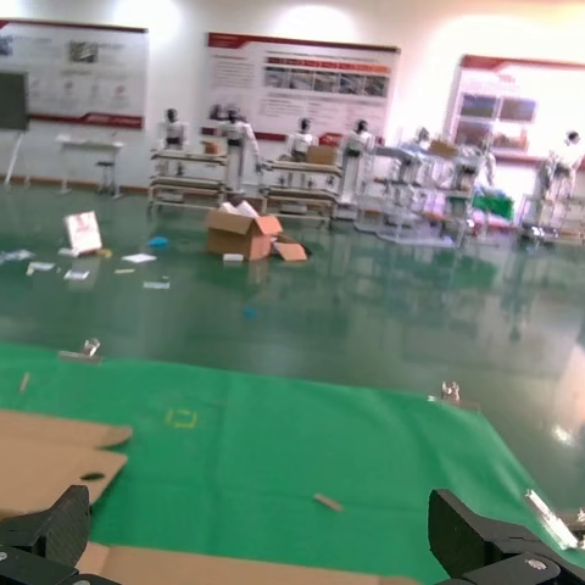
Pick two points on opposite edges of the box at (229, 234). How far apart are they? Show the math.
True span ≈ 59.9 cm
Edges: (207, 232), (271, 239)
Apparent span = √((271 − 207)² + (239 − 232)²) = 64 px
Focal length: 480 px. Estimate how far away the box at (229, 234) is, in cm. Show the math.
Distance from the camera = focal length × true span ÷ apparent span = 480 × 59.9 ÷ 64 = 449.2 cm
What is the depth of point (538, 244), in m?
5.74
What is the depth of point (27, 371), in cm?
72.6
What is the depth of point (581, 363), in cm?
289.4
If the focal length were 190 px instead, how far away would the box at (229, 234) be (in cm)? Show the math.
Distance from the camera = focal length × true span ÷ apparent span = 190 × 59.9 ÷ 64 = 177.8 cm
